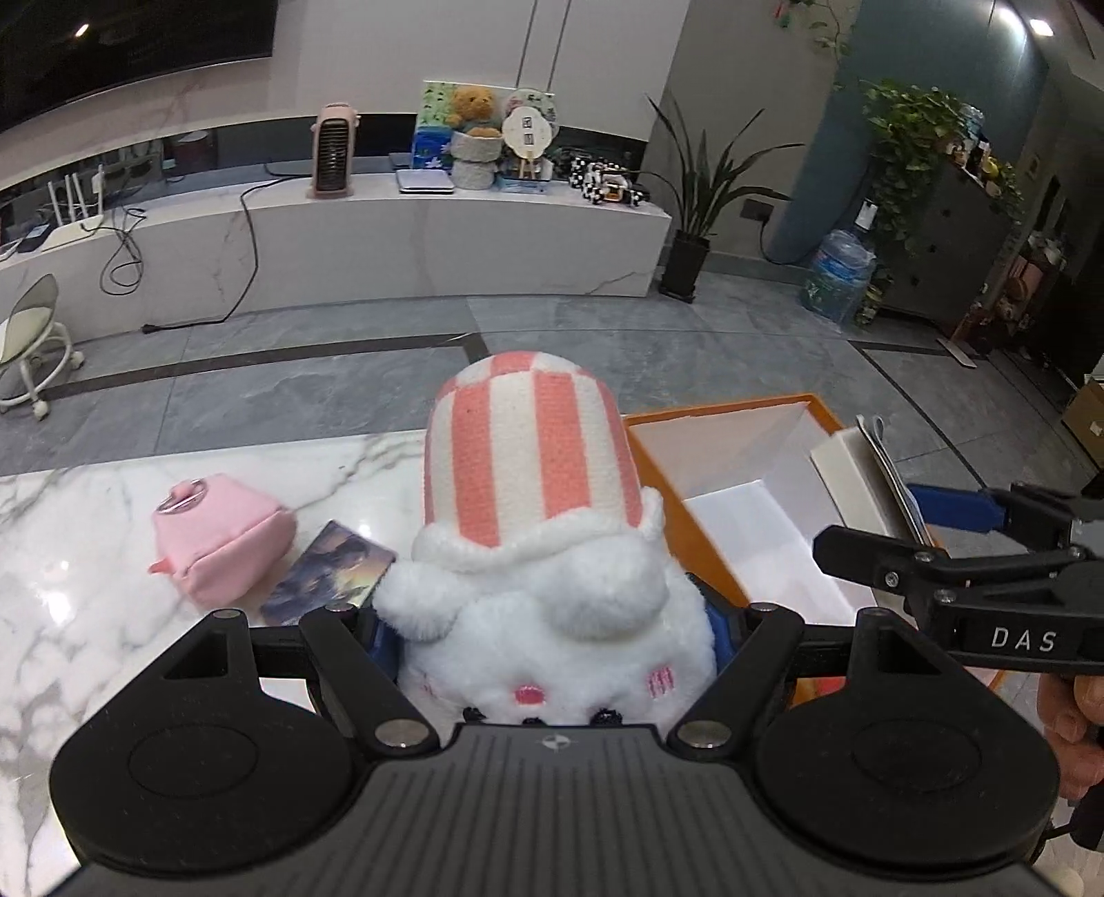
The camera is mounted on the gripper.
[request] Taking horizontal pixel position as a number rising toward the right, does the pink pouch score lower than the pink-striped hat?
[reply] yes
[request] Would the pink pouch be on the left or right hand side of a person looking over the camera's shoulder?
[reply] left
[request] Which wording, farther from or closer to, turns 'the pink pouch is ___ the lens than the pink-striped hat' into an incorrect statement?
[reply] closer to
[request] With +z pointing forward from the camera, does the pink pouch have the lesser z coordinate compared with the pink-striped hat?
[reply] no
